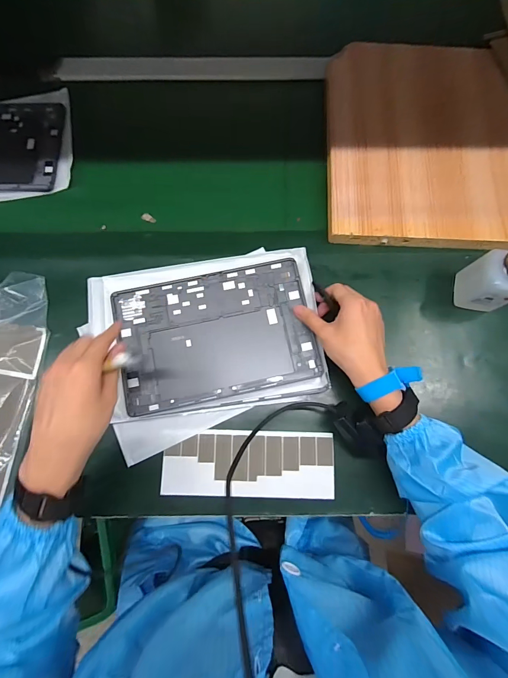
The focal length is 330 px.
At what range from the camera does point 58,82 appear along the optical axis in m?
0.58

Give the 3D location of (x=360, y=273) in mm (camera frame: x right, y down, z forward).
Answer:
(155, -96, 484)

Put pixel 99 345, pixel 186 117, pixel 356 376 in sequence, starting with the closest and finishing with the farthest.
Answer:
pixel 99 345, pixel 356 376, pixel 186 117

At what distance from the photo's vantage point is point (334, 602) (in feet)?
0.99

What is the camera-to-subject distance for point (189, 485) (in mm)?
420

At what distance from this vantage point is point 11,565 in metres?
0.29

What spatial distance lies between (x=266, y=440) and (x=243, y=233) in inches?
11.89

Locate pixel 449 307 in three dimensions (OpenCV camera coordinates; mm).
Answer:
(280, -45, 473)

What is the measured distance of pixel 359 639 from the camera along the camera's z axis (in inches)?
10.01

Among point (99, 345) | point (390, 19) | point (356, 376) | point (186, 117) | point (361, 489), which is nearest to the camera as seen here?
point (99, 345)

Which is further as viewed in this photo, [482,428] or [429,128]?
[429,128]

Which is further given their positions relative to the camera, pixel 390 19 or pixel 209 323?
pixel 390 19

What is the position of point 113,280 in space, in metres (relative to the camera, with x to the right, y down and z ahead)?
(-0.191, -0.080, 0.451)

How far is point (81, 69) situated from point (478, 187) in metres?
0.69

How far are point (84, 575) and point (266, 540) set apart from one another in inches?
9.73

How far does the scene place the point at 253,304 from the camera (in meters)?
0.45

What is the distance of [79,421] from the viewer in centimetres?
30.7

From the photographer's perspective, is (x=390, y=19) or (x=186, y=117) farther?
(x=390, y=19)

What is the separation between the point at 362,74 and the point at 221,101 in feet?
0.94

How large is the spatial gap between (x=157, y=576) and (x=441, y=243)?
0.61 metres

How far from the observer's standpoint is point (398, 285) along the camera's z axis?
18.77 inches

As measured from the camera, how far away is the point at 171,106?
665 millimetres

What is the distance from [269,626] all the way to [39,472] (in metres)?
0.24
